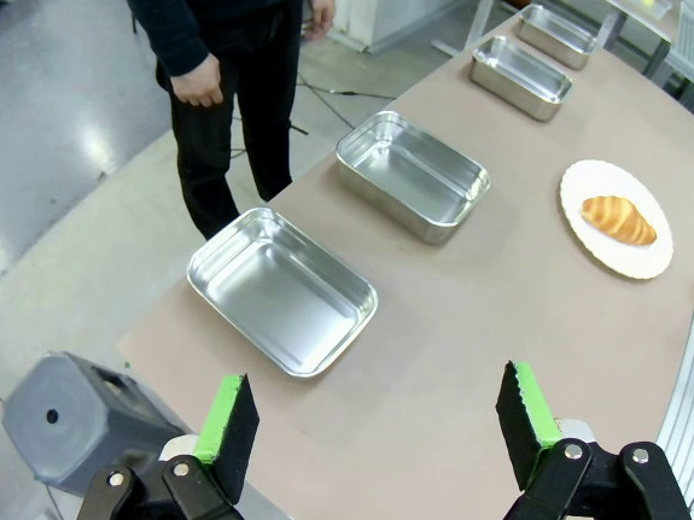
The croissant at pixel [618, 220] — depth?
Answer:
0.561 m.
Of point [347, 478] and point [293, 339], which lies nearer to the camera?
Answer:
Point [347, 478].
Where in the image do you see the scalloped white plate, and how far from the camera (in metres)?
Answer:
[611, 180], 0.638 m
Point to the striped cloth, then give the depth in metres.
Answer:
No striped cloth in view.
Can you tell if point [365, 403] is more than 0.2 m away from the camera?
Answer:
Yes.
